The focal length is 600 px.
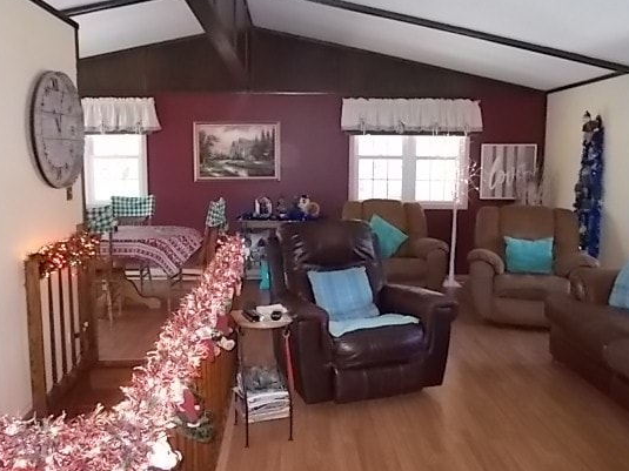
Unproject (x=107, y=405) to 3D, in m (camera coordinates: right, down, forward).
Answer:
(-1.26, 1.04, 3.70)

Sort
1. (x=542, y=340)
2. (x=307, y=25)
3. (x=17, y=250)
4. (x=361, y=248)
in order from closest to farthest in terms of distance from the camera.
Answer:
(x=17, y=250)
(x=361, y=248)
(x=542, y=340)
(x=307, y=25)

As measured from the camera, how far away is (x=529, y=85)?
22.5 feet

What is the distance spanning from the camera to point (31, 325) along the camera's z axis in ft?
11.1

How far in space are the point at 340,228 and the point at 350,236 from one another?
93 millimetres

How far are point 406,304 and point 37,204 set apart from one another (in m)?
2.35

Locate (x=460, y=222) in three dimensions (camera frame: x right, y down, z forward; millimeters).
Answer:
(1744, -156, 7240)

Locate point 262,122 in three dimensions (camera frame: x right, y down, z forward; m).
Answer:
(-0.61, -1.33, 7.04)

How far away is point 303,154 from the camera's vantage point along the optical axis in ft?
23.4

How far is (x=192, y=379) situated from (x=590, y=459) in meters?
2.06

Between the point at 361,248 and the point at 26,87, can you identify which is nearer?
the point at 26,87

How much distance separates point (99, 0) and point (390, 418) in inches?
145

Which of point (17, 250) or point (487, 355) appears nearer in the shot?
point (17, 250)

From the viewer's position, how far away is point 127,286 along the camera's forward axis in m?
5.96

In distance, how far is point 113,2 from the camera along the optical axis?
469 centimetres

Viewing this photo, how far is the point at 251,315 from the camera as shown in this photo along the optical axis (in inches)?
129

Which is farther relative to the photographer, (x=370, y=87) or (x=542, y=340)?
(x=370, y=87)

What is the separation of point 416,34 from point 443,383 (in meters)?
3.25

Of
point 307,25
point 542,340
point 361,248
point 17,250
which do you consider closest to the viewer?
point 17,250

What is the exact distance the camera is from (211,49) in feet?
22.4

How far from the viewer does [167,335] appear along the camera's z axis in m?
2.36

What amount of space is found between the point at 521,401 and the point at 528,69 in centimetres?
372

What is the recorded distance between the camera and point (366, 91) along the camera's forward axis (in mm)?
6936
